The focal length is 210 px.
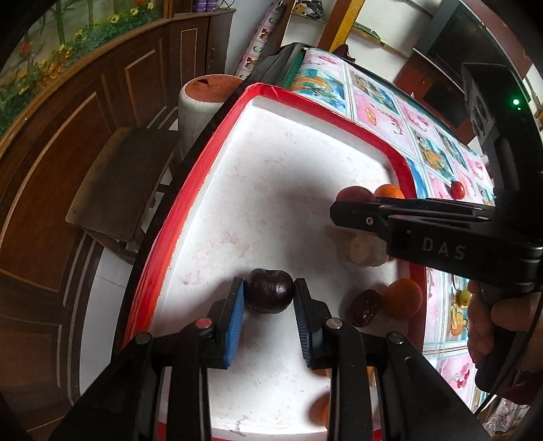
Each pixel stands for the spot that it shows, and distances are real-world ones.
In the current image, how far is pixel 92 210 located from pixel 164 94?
92.7 centimetres

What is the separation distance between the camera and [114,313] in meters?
0.683

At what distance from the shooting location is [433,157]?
0.308 metres

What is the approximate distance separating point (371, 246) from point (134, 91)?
1080mm

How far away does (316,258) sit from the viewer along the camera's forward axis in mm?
152

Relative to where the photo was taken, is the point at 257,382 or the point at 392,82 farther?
the point at 392,82

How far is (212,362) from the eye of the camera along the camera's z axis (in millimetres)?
64

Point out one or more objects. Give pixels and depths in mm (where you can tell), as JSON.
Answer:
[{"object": "dark reddish-brown fruit", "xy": [364, 308], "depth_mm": 131}, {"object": "dark plum", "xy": [270, 291], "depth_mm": 109}, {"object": "small red fruit", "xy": [457, 190]}]

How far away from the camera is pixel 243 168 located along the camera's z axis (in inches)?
6.53

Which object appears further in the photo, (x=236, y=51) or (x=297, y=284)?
(x=236, y=51)

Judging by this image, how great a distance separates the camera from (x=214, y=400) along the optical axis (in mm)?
95

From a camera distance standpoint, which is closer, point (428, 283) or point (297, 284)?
point (297, 284)

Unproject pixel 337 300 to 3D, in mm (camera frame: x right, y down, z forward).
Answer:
(50, 52, 144)

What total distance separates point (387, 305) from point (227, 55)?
1.811 meters

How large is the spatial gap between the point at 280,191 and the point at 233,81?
70.9cm

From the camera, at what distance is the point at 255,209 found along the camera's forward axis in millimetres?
154

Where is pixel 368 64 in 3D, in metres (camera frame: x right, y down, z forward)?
(0.713, -1.196, 1.031)

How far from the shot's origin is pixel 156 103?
90.2cm
